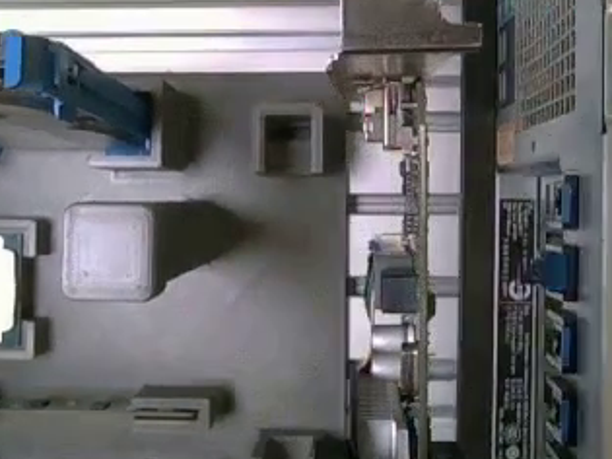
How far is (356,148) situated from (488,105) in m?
0.066

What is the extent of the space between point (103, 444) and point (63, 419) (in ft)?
0.081

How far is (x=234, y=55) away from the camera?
1.220ft

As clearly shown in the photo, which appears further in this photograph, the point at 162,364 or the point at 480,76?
the point at 162,364

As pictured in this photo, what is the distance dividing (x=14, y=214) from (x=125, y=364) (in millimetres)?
90

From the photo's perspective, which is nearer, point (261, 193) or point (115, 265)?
point (115, 265)

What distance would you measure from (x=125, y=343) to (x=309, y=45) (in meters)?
0.168

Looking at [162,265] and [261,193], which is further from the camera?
[261,193]

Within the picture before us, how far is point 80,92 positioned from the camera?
0.252 meters

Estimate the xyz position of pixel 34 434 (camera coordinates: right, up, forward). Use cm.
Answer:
(-12.9, -9.7, 37.3)

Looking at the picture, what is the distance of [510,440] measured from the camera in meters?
0.351

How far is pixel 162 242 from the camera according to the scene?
238 mm

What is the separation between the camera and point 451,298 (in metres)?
0.367

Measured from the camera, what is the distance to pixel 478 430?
0.354 m

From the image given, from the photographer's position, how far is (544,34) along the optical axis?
25.5 cm

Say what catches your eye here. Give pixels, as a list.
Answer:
- bent silver metal bracket (407, 18)
- card (410, 259)

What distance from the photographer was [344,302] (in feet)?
1.205

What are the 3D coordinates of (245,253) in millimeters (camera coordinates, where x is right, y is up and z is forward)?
(-28, -11, 368)
